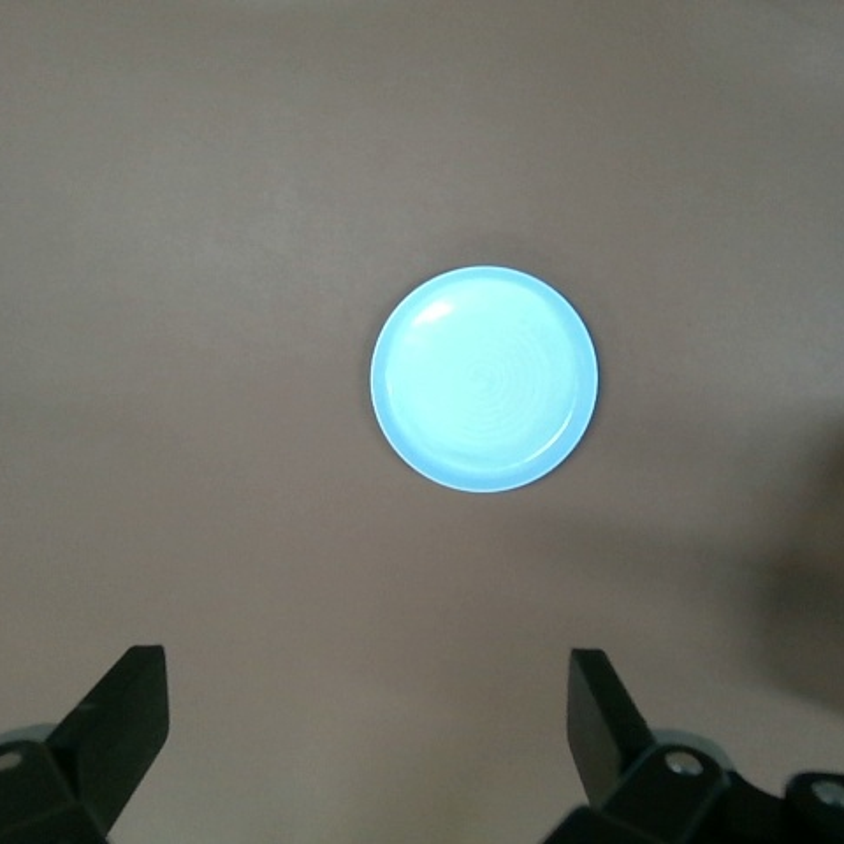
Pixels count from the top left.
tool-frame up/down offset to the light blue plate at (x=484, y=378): 7 cm up
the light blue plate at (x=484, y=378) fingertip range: 43 cm
